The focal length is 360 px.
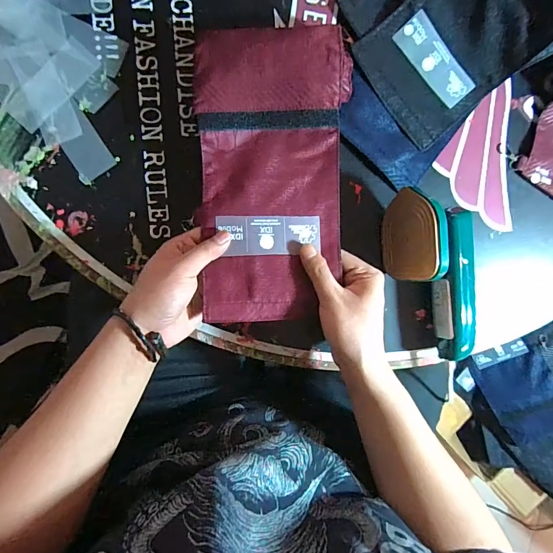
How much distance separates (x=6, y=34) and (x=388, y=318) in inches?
19.86

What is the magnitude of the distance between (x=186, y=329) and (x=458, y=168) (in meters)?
0.36

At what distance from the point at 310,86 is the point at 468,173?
219 millimetres

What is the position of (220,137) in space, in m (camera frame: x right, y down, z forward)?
(-0.055, -0.136, 0.358)

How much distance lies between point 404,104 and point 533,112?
0.17 meters

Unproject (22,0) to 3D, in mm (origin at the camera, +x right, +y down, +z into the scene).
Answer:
(-257, -279, 368)

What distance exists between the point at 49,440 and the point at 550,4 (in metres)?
0.60

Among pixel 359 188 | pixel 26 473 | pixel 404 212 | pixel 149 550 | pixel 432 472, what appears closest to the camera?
pixel 149 550

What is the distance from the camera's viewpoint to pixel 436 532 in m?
0.31

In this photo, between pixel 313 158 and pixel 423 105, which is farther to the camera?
pixel 423 105

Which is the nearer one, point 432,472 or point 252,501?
point 252,501

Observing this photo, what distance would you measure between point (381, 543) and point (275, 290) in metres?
0.22

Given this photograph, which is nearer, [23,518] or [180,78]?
[23,518]

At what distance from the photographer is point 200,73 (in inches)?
13.57

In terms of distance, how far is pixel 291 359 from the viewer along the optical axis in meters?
0.42

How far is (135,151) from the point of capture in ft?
1.28

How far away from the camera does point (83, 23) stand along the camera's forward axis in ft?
1.24

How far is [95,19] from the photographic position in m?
0.38

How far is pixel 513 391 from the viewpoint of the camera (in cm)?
75.8

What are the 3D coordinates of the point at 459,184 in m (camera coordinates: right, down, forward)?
(0.218, -0.109, 0.432)

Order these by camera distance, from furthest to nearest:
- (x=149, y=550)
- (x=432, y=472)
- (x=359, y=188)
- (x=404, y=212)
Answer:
(x=359, y=188)
(x=404, y=212)
(x=432, y=472)
(x=149, y=550)

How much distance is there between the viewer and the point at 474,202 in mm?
434

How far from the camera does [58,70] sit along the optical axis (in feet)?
1.24
